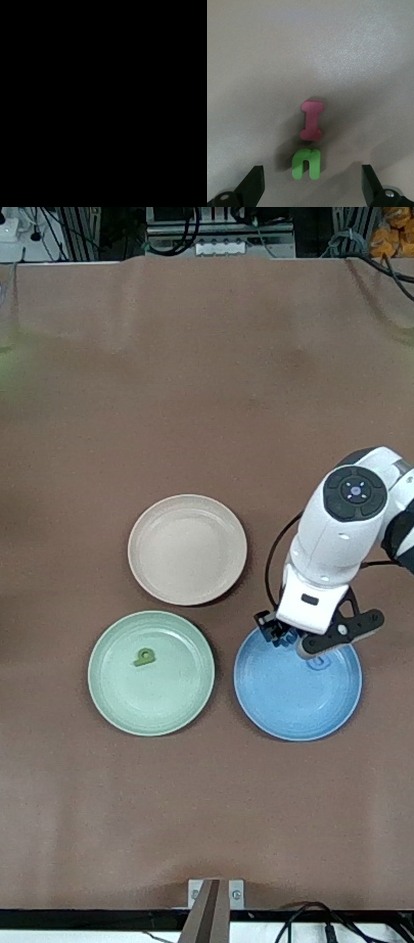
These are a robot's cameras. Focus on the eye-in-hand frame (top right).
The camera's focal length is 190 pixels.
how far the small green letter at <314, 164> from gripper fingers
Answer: 0.012 metres from the fingertips.
